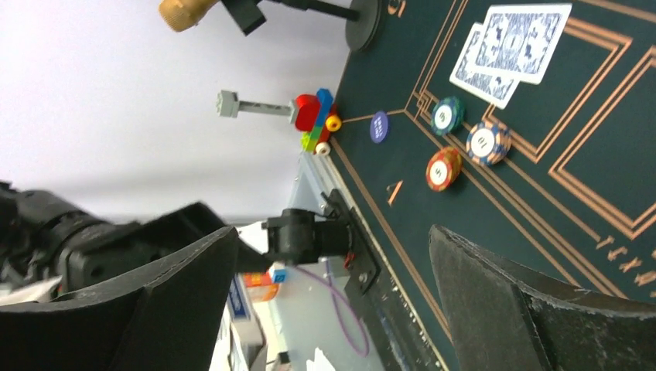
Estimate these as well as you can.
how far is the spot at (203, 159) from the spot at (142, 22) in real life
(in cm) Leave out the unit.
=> 28.6
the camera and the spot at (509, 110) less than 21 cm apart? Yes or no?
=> No
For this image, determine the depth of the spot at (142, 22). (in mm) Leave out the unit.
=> 535
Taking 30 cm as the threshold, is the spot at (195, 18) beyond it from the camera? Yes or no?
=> Yes
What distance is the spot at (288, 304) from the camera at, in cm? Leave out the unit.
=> 87.3
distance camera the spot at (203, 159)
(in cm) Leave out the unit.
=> 73.6
